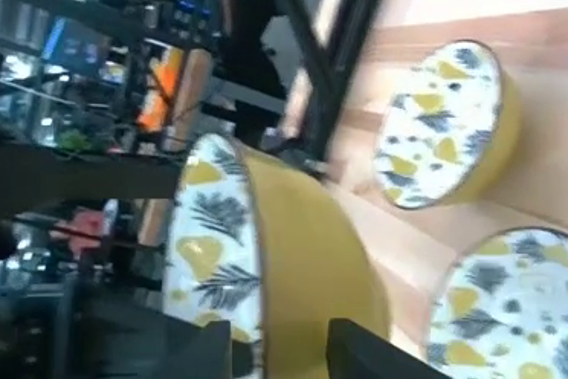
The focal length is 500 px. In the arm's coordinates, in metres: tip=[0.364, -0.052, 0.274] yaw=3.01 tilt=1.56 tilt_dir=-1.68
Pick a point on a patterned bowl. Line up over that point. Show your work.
Patterned bowl: at (451, 126)
Going straight down, the gripper lands at: (284, 344)
Error right in the image ≈ 0.058 m
Error up in the image ≈ 0.308 m
Image right, in the arm's axes = (cos(yaw), sin(yaw)) = (cos(3.01), sin(3.01)) = (-0.991, 0.131)
Image up, in the arm's axes = (-sin(yaw), cos(yaw)) = (-0.131, -0.991)
Move = error right × image right + error up × image up = 0.058 × (-0.991, 0.131) + 0.308 × (-0.131, -0.991) = (-0.098, -0.298) m
New position = tip + move = (0.364, -0.052) + (-0.098, -0.298) = (0.266, -0.350) m
Distance to move = √((-0.098)² + (-0.298)²) = 0.314 m
Lined up to begin with (within 0.02 m)? 0.314 ≥ 0.02, so no
